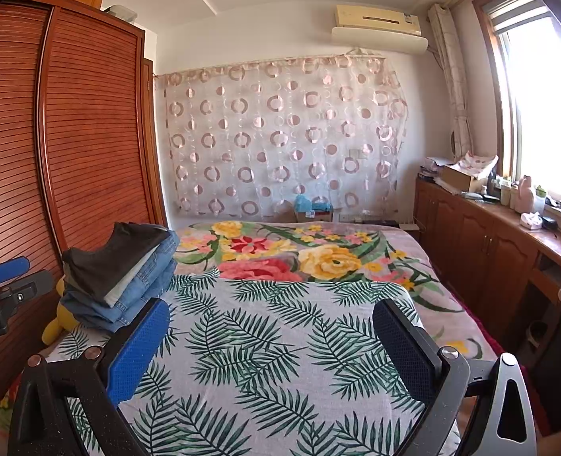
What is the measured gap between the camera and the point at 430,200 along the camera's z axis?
1.754 meters

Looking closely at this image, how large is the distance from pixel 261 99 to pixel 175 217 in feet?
4.661

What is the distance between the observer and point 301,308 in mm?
448

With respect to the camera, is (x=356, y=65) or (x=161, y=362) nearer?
(x=161, y=362)

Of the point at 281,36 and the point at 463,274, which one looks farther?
the point at 281,36

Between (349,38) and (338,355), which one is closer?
(338,355)

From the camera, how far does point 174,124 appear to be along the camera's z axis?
2060 mm

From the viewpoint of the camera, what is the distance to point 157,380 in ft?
0.939

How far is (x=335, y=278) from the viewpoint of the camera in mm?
1012

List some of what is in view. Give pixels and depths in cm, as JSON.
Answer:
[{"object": "bed sheet", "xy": [273, 357], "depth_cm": 34.2}, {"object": "blanket", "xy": [292, 254], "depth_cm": 118.9}]

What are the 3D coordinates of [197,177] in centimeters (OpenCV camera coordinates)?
(-78.0, -48.0, 221.6)

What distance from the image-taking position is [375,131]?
1882 millimetres

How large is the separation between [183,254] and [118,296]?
799 millimetres

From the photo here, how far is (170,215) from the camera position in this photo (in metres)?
2.385

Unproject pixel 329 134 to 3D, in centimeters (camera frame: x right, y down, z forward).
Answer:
(41.5, -78.2, 195.8)

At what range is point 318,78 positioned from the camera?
5.905 feet

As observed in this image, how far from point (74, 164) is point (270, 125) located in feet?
5.185

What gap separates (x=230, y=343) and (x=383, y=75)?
7.283 ft
